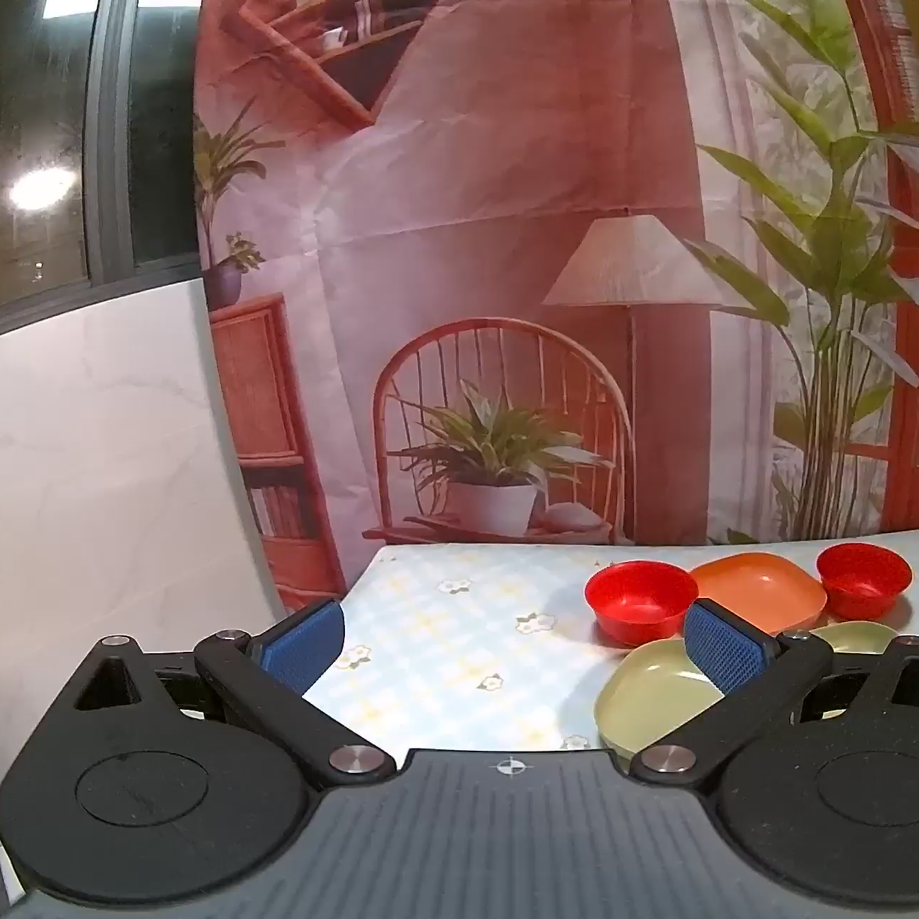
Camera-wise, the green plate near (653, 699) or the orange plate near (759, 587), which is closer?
green plate
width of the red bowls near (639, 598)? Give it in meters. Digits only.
0.11
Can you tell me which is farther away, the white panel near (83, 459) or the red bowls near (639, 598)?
white panel
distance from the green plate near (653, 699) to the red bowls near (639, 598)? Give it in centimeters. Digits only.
15
